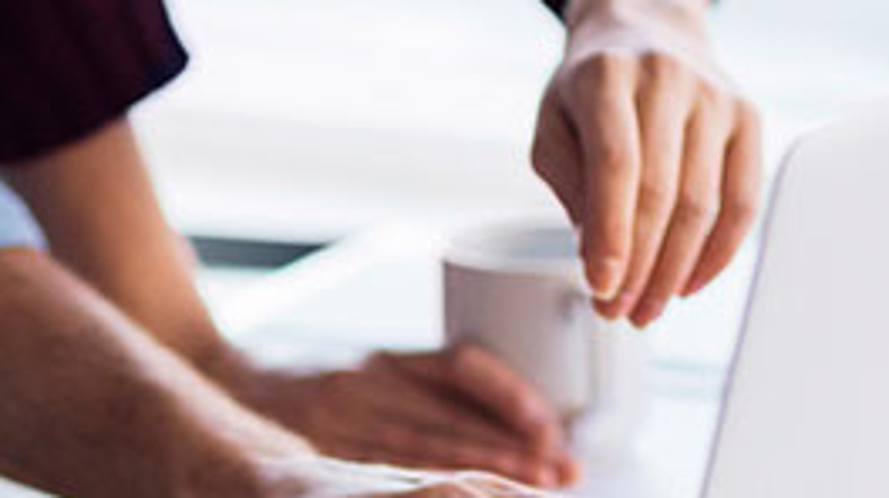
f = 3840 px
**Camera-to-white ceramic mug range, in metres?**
1.55 meters

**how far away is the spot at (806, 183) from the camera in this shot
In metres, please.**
1.00 meters

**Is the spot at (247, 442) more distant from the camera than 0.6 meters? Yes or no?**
Yes

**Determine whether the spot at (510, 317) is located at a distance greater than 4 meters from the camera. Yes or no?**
No

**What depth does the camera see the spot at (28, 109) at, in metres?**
1.74 meters

